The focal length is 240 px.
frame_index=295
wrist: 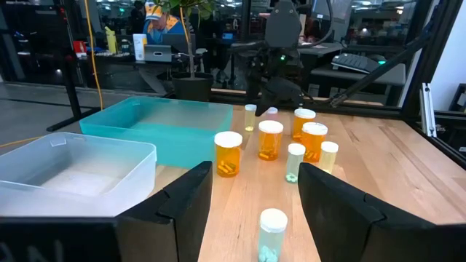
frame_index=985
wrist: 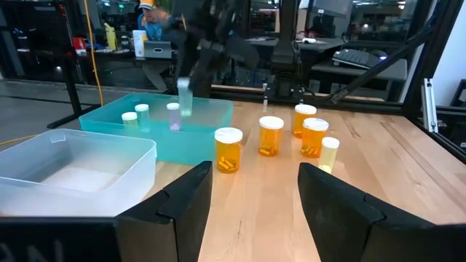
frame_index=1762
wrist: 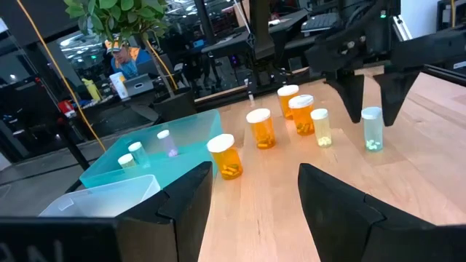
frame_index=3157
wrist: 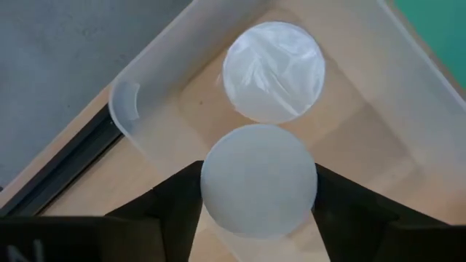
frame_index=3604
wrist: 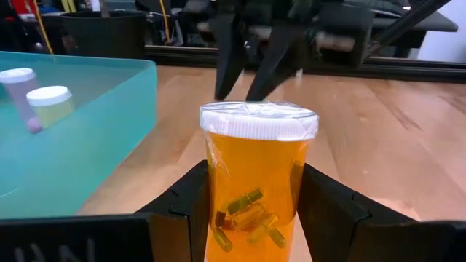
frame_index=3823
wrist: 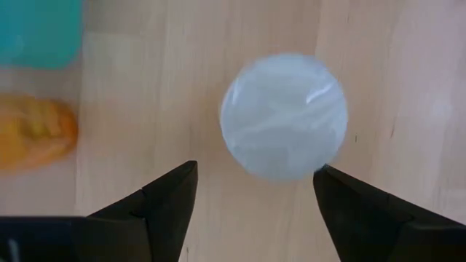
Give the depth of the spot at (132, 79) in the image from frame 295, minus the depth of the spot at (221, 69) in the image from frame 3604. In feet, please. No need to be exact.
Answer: 10
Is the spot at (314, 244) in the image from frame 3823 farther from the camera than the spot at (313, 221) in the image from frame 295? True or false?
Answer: True
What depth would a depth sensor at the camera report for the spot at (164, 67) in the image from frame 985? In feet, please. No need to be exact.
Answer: 7
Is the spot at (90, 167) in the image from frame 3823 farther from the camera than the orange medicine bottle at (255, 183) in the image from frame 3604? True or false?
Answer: True
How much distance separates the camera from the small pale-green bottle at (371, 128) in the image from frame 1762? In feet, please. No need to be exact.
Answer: 1
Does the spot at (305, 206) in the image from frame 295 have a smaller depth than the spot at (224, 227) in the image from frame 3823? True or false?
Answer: True
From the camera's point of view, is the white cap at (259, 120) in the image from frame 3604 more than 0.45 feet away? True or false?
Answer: False
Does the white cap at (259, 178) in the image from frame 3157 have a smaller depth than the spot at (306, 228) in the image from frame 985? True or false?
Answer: True
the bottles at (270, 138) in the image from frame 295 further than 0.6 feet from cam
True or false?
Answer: True
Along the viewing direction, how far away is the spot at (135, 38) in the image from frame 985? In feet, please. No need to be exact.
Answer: 6
